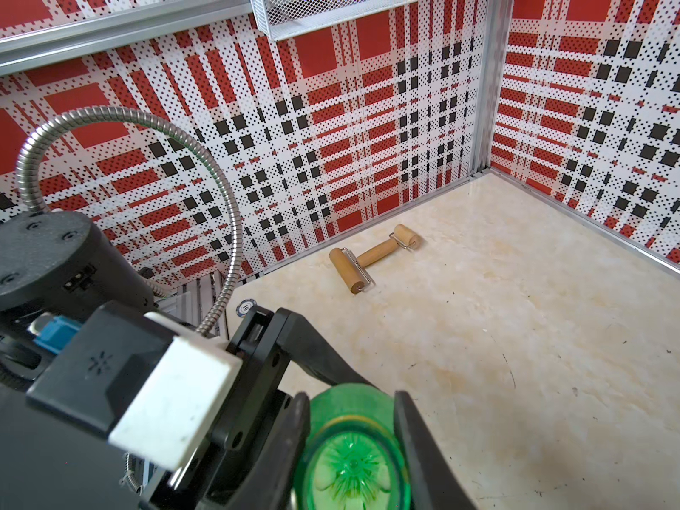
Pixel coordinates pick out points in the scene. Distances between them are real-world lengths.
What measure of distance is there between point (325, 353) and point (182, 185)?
49.5 centimetres

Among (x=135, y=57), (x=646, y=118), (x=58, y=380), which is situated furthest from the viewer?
(x=646, y=118)

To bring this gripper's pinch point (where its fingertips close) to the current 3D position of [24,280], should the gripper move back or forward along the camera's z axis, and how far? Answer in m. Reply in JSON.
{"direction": "forward", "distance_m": 0.032}

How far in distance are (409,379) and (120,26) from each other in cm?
59.4

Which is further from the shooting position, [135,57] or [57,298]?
[135,57]

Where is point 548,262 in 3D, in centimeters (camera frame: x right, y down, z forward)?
(38.5, 1.3, 50.9)

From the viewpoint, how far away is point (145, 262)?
592 millimetres

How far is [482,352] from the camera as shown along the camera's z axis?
1.393 feet

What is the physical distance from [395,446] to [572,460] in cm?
39.3

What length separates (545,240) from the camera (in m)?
0.543

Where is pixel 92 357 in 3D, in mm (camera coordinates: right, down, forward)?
(-71, 28, 86)

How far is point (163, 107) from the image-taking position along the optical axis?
1.503 feet

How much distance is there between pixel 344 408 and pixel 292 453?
0.018 metres

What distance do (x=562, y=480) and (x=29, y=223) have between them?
0.506m

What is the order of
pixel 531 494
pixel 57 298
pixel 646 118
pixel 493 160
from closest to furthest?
pixel 57 298 → pixel 531 494 → pixel 646 118 → pixel 493 160

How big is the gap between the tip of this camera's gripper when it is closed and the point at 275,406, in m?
0.101

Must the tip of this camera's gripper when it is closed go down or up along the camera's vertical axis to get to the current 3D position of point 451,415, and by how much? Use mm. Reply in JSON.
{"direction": "down", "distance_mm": 150}

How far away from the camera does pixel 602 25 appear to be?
441mm

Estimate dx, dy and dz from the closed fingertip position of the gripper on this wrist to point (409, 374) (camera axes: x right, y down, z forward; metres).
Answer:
(0.100, 0.117, 0.329)

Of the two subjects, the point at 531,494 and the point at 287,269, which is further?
the point at 287,269

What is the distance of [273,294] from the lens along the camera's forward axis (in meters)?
0.587

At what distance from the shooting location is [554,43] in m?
0.513

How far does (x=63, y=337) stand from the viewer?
3.94 inches

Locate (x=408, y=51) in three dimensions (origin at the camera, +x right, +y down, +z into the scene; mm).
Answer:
(138, -378, 559)

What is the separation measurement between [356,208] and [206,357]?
2.161 feet

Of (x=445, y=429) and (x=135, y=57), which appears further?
(x=135, y=57)

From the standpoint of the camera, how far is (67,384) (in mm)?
83
